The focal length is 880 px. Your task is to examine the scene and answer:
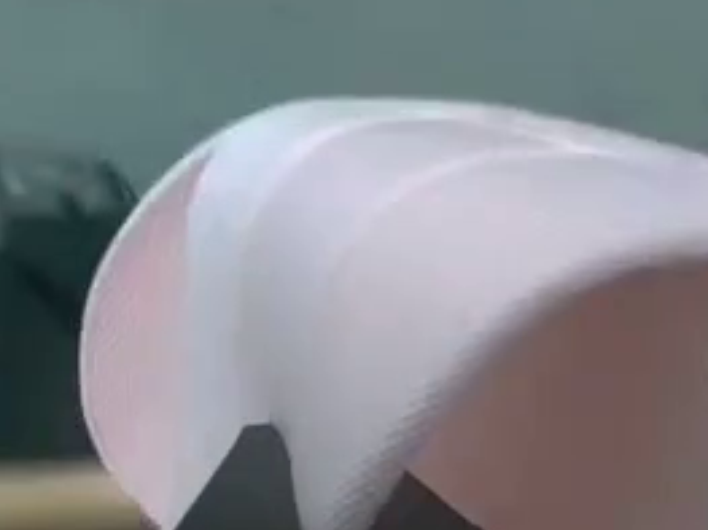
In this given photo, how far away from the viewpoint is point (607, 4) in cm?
121.2

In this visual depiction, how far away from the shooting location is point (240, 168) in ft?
0.480

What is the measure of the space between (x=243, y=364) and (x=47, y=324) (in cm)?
62.8

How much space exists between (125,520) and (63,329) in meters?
0.429

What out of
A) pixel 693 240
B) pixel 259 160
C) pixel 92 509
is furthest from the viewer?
pixel 92 509

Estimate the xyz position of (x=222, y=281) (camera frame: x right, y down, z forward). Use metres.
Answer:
(-0.022, 0.003, 0.140)

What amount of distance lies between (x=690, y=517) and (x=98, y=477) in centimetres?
24.0

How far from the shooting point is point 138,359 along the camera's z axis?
0.167 metres

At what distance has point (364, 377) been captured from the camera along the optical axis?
0.087m

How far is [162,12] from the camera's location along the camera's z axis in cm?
137.4

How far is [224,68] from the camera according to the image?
133.0 cm

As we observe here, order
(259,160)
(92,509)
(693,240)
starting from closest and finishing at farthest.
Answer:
(693,240) → (259,160) → (92,509)

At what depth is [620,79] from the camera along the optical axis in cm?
118.8

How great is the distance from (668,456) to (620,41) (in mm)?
1143

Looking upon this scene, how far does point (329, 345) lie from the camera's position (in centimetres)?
9.6

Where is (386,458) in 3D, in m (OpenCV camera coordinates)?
(0.003, 0.017, 0.079)

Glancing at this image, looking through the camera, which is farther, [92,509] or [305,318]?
[92,509]

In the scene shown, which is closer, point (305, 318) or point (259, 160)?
point (305, 318)

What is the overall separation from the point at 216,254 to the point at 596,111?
3.635ft

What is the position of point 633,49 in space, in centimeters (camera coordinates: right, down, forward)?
(34.7, -27.2, 119.1)

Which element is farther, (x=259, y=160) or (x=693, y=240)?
(x=259, y=160)

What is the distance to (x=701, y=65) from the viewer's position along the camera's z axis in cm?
116.7

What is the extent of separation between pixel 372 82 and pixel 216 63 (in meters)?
0.248
